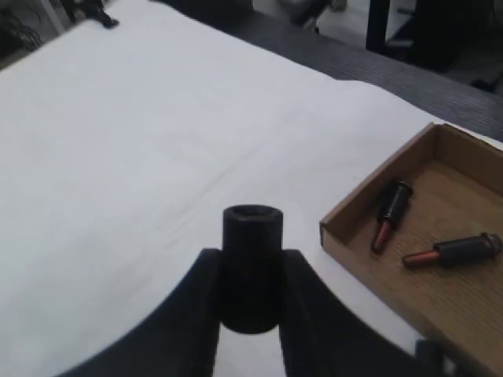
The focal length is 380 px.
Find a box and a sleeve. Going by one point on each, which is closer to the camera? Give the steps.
Box: at (368, 239), depth ~ 33.2 cm
Sleeve: at (251, 236), depth ~ 10.5 cm
Compare the depths: 10.5 < 33.2
Closer: sleeve
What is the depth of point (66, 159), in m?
0.44
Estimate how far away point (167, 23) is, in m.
0.60
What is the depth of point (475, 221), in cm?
32.9
